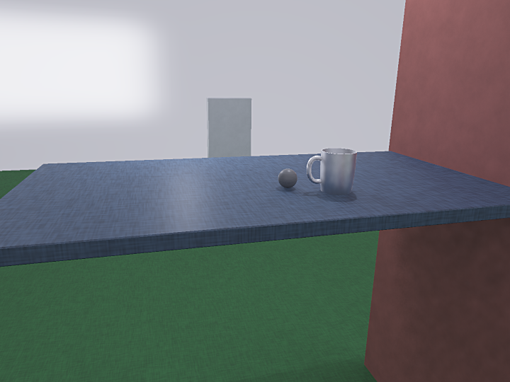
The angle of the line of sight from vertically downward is 74 degrees.
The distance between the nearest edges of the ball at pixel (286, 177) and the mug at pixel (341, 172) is 1 inch.
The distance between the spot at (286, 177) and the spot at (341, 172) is 5 inches.
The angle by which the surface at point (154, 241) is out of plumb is 0 degrees.
